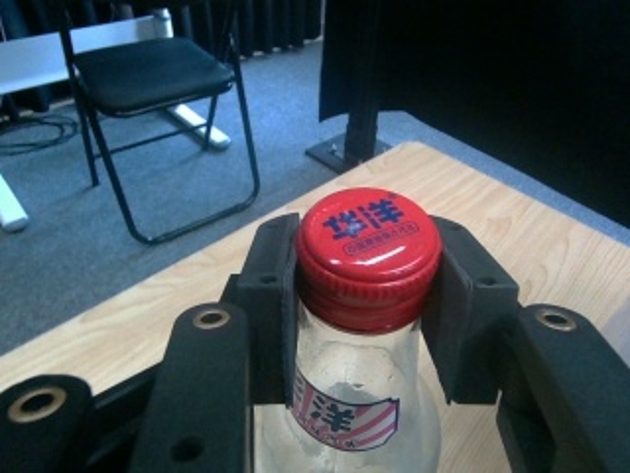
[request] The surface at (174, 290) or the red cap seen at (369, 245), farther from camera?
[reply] the surface at (174, 290)
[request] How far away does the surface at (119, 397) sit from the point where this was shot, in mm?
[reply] 63 mm
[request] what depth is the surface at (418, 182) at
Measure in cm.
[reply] 54.4 cm
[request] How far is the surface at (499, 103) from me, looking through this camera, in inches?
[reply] 51.5 in
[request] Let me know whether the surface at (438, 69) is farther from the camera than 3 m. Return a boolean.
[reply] false
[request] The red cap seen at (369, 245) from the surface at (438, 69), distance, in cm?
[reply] 150.1 cm
